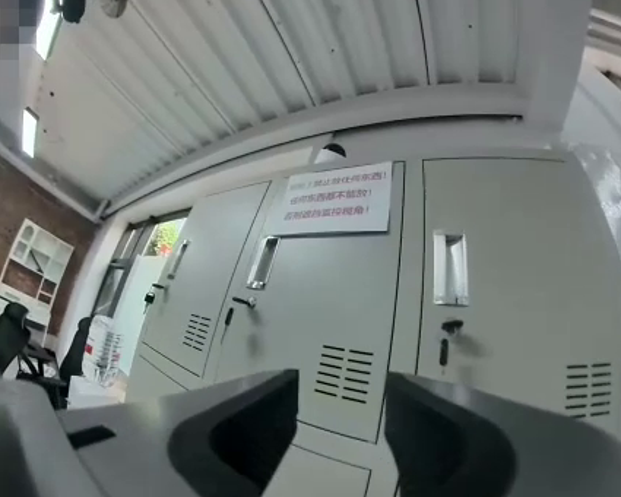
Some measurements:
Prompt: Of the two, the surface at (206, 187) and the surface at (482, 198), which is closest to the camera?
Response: The surface at (482, 198).

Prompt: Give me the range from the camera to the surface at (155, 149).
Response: 2.05m.

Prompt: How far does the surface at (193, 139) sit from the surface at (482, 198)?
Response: 2.27m.

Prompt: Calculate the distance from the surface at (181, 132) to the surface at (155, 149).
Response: 0.53m.

